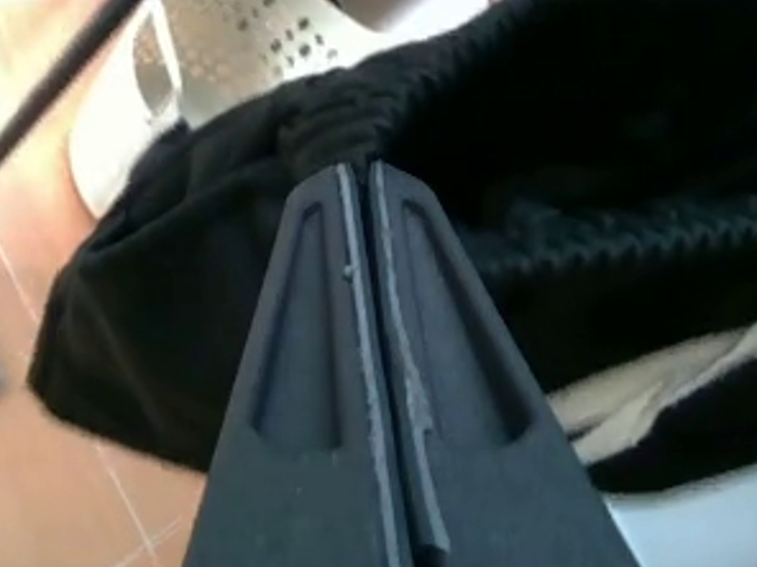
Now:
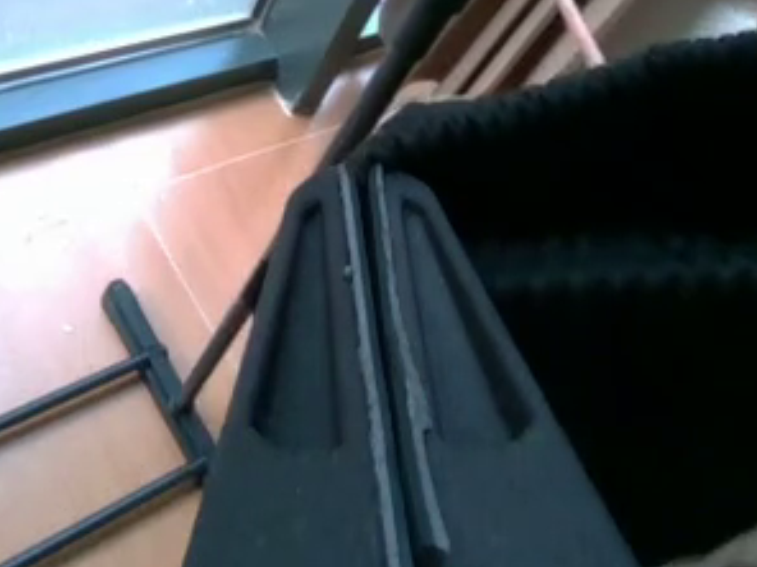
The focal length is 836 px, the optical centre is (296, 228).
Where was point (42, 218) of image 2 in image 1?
out of view
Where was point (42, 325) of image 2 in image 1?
out of view
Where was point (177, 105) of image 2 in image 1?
out of view
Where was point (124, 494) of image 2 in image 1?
out of view
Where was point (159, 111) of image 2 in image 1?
out of view
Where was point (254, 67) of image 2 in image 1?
out of view
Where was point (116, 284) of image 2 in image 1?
out of view
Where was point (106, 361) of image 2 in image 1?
out of view
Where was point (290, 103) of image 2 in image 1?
out of view
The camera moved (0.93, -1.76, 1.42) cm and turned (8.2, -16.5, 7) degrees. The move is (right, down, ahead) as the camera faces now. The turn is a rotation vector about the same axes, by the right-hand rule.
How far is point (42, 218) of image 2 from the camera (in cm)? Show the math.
Same point in image 1: out of view, so can't triangulate
Depth ≈ 124.6 cm
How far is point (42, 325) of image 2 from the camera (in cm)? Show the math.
Same point in image 1: out of view, so can't triangulate
Depth ≈ 115.7 cm
